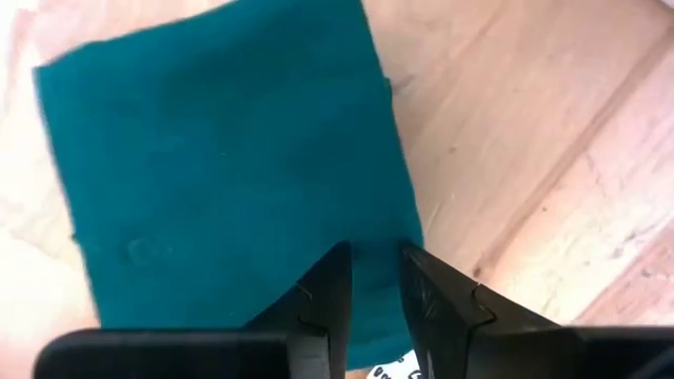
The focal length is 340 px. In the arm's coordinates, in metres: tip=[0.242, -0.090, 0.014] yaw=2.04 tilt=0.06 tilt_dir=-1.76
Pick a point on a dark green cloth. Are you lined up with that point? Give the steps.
Dark green cloth: at (220, 167)
Spot straight below the gripper: (369, 231)
Gap right in the image ~ -0.056 m
Gap up in the image ~ 0.023 m
Image right, in the arm's axes = (cos(yaw), sin(yaw)) = (cos(2.04), sin(2.04)) = (-0.452, 0.892)
Image up, in the arm's axes = (-sin(yaw), cos(yaw)) = (-0.892, -0.452)
Move = gap right * image right + gap up * image up = -0.056 * (-0.452, 0.892) + 0.023 * (-0.892, -0.452) = (0.005, -0.060) m
Goal = tip + move = (0.242, -0.090) + (0.005, -0.060) = (0.247, -0.150) m
Length of the move = sqrt(0.005**2 + (-0.060)**2) = 0.060 m
Lined up (within 0.02 m)? 0.060 >= 0.02, so no
